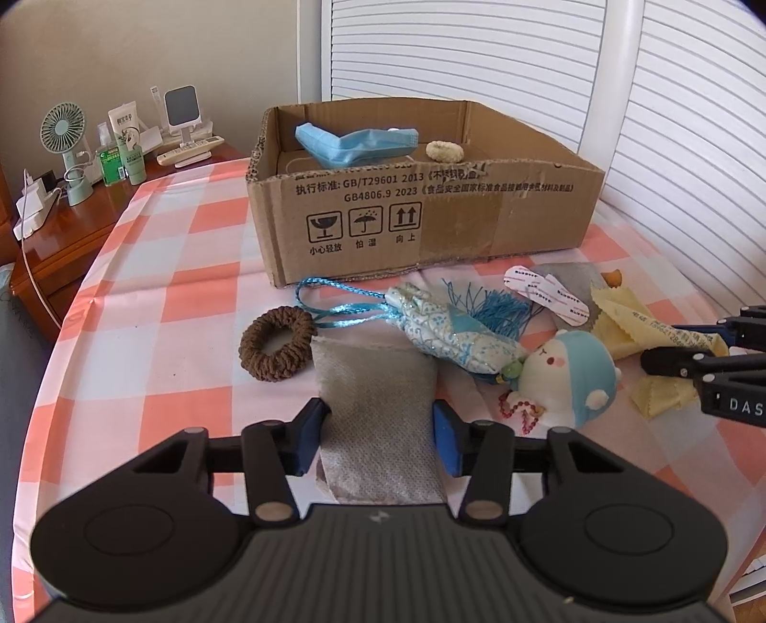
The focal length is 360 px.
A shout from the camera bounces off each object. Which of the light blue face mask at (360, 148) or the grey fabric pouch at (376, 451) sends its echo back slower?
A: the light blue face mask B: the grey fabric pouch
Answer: A
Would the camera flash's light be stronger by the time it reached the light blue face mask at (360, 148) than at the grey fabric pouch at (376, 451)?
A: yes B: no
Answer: B
